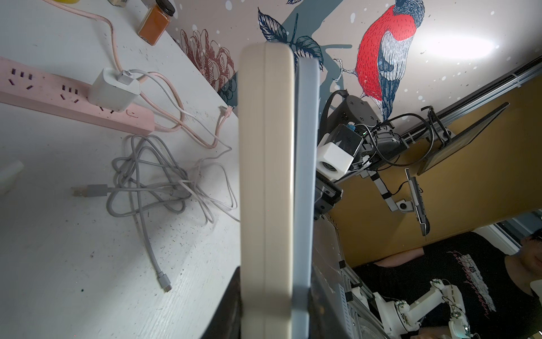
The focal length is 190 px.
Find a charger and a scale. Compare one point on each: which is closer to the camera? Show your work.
Charger: at (114, 89), depth: about 27.0 cm
Scale: at (269, 176), depth: about 6.1 cm
Depths: 6.1 < 27.0
Closer to the camera: scale
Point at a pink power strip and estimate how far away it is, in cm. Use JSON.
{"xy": [58, 99], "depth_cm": 25.5}
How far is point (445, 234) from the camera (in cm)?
107.3
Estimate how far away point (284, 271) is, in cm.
6.5
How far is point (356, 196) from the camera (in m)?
1.00
